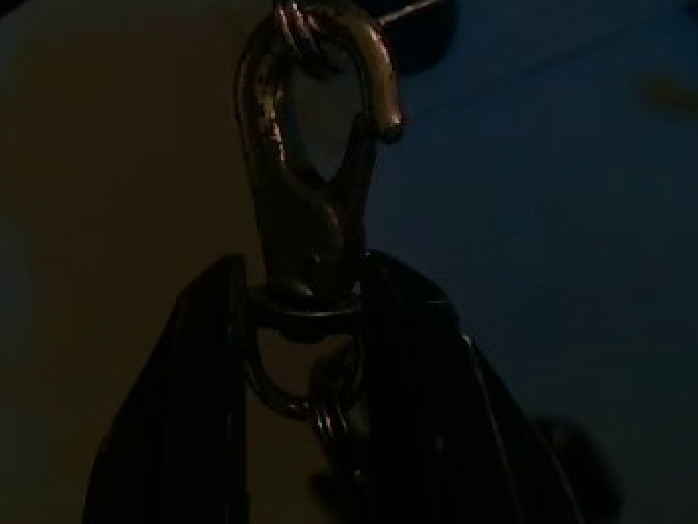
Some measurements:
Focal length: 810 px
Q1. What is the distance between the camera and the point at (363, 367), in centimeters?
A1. 10.2 cm

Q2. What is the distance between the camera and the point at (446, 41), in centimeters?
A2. 12.8 cm

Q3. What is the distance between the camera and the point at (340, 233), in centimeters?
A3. 10.2 cm

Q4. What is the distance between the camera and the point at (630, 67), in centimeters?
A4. 12.7 cm

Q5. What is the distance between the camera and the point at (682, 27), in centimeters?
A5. 12.1 cm

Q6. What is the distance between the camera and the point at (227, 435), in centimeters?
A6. 7.9 cm

